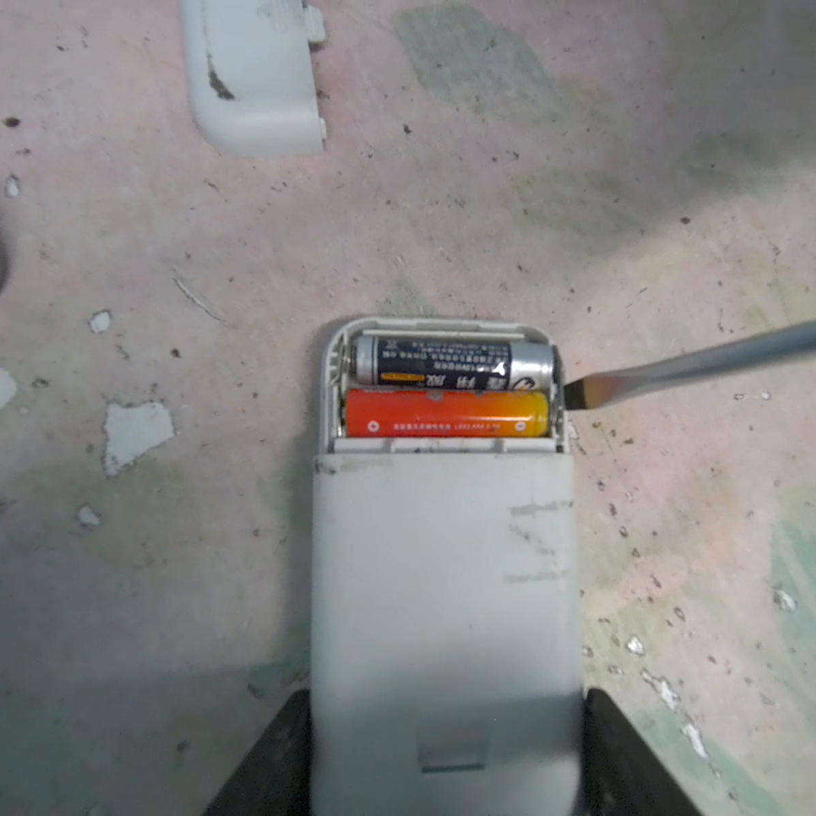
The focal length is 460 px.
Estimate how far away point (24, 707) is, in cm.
8.6
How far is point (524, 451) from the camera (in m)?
0.091
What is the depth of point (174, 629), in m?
0.092
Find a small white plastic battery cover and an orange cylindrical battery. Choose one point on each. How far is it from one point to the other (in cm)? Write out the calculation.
Small white plastic battery cover: pixel (256, 77), depth ≈ 9.9 cm
Orange cylindrical battery: pixel (447, 415), depth ≈ 9.3 cm
Offset across the image ≈ 8.0 cm
Depth offset = 9.9 − 9.3 = 0.6 cm
Straight-line distance = √(offset across the image² + depth offset²) = √(8.0² + 0.6²) = 8.0 cm
